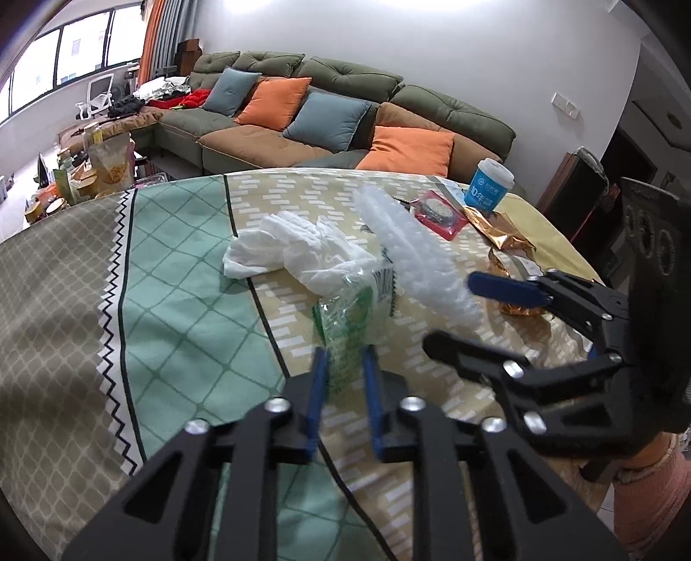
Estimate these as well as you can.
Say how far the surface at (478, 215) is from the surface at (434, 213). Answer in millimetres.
73 mm.
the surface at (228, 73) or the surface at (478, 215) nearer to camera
The surface at (478, 215).
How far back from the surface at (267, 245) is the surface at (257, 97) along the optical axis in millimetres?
1114 mm.
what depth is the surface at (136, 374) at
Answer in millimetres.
83 mm.
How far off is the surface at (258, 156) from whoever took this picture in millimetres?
1026 mm.
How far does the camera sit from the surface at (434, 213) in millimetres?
242 mm.
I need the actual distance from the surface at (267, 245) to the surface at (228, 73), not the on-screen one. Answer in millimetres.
2011 mm.
